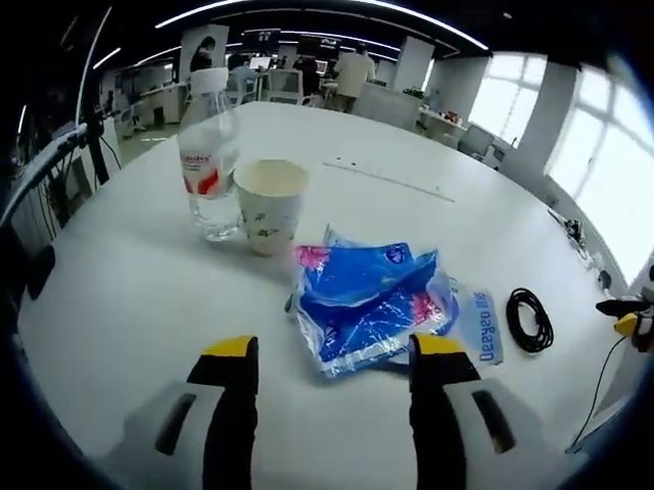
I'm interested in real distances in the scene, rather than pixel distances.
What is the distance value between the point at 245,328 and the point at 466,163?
92.3cm

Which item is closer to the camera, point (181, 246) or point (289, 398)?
point (289, 398)

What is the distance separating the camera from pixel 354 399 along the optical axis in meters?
0.135

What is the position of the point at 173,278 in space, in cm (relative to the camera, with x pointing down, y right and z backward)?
(3.5, -16.3, -17.2)

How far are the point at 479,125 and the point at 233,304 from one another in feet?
14.395

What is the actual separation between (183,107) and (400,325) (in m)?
4.251

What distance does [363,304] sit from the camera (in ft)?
0.507

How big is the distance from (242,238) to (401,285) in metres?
0.174

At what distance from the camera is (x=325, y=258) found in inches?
7.15

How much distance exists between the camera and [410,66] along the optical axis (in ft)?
12.273

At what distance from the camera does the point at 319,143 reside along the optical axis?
47.9 centimetres

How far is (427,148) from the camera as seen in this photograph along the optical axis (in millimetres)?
695

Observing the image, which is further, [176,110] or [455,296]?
[176,110]

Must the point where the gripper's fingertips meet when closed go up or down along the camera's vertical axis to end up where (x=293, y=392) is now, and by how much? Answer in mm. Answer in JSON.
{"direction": "down", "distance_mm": 62}

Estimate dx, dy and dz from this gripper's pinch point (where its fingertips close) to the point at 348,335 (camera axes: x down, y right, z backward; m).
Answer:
(0.019, 0.014, -0.027)

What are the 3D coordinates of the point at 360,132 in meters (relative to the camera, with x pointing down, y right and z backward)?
(-0.362, 0.085, -0.633)

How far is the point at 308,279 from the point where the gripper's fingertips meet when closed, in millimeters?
47

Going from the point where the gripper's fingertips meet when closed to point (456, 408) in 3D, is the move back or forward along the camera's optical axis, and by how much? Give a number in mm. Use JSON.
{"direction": "back", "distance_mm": 80}

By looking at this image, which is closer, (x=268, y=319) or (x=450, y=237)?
(x=268, y=319)

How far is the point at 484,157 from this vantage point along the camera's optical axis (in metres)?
2.237

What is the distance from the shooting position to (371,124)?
0.774 m

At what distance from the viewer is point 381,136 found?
2.148 feet

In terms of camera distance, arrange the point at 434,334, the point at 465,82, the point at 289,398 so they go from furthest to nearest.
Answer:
the point at 465,82, the point at 434,334, the point at 289,398

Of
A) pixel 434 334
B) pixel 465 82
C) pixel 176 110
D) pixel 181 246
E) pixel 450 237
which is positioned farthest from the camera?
pixel 465 82

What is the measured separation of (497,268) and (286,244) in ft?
1.084

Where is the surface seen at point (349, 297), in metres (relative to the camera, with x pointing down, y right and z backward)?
(0.040, 0.012, -0.156)

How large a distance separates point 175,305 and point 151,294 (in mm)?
34
